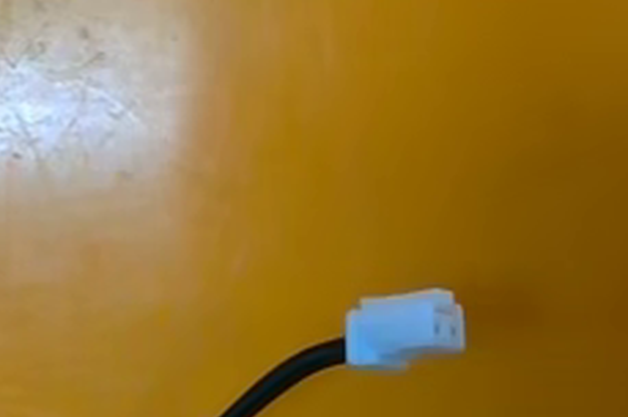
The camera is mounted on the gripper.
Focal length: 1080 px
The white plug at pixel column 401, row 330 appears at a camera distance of 10 cm.
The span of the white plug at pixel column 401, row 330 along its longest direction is 1 cm.
